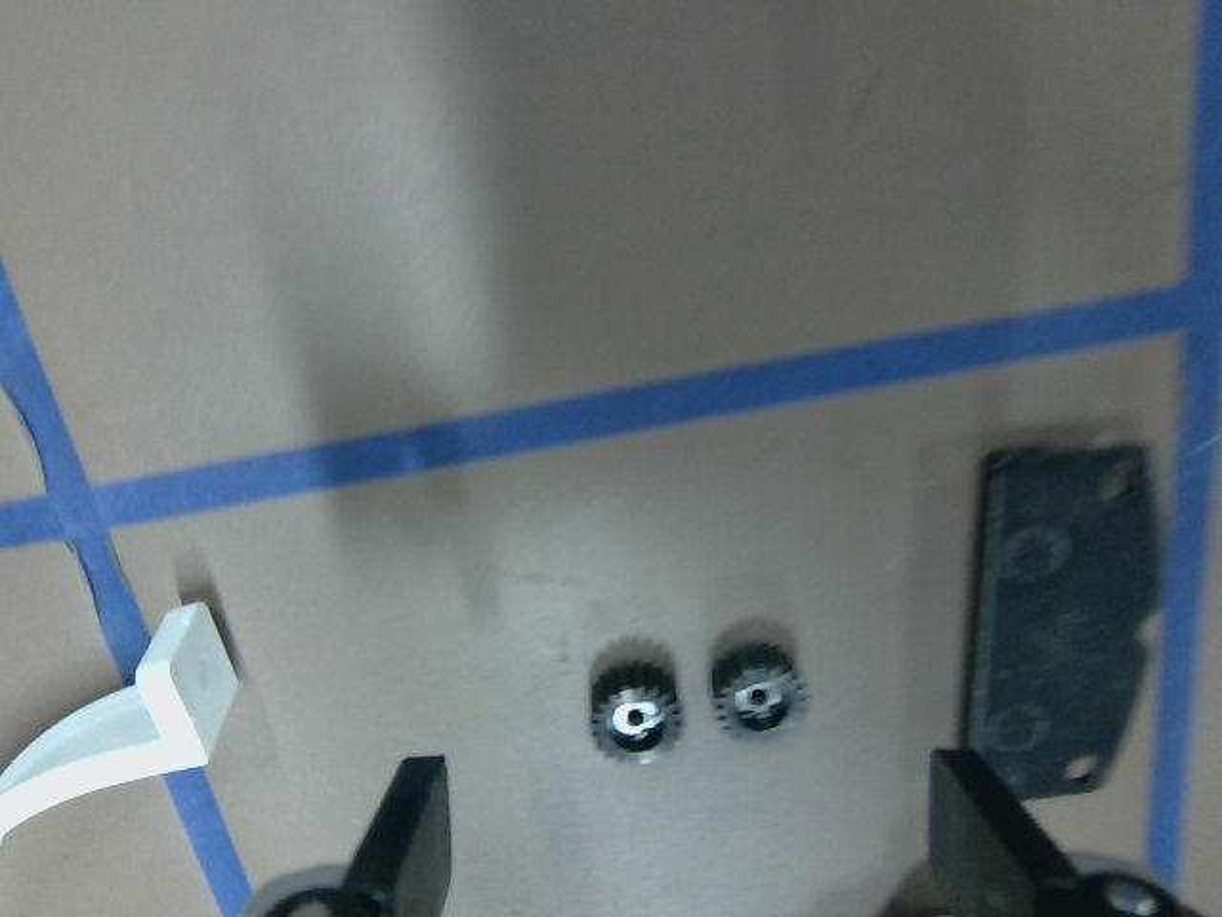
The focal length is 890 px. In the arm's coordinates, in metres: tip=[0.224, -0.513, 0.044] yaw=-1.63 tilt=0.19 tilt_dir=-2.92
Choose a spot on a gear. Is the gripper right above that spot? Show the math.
Gear: at (634, 702)
Where the gripper would land: (659, 647)
Offset right in the image ≈ -0.006 m
Offset up in the image ≈ -0.009 m
Image right, in the arm's axes = (cos(yaw), sin(yaw)) = (cos(-1.63), sin(-1.63)) = (-0.059, -0.998)
Image up, in the arm's axes = (-sin(yaw), cos(yaw)) = (0.998, -0.059)
Move = offset right × image right + offset up × image up = -0.006 × (-0.059, -0.998) + (-0.009) × (0.998, -0.059) = (-0.009, 0.007) m
Goal = tip + move = (0.224, -0.513) + (-0.009, 0.007) = (0.215, -0.506) m
Length of the move = √((-0.009)² + 0.007²) = 0.011 m
Lined up (within 0.02 m)? 0.011 < 0.02, so yes
